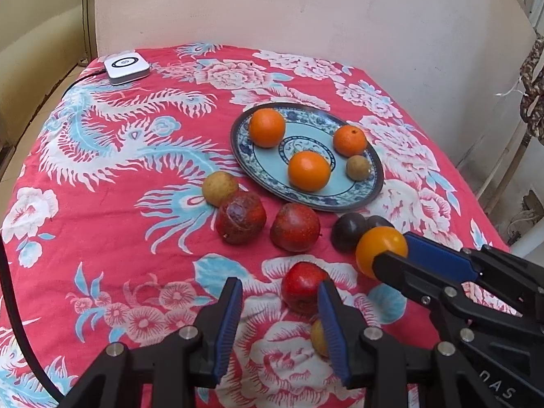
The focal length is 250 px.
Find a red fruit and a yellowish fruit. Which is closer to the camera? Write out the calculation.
Red fruit: pixel (303, 286), depth ≈ 13.3 cm
Yellowish fruit: pixel (220, 188), depth ≈ 16.2 cm
Comparison: 13.3 < 16.2
Closer: red fruit
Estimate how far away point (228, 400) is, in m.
0.109
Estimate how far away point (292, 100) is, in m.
0.301
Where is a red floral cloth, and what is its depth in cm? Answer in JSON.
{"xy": [125, 171], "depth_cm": 17.7}
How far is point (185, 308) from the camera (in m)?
0.133
